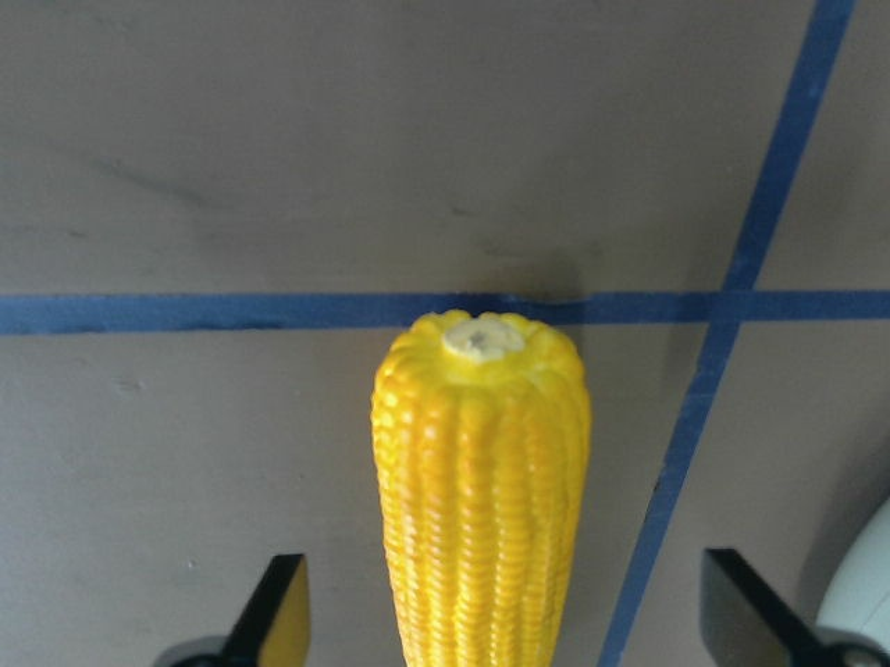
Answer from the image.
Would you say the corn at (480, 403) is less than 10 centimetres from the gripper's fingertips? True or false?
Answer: true
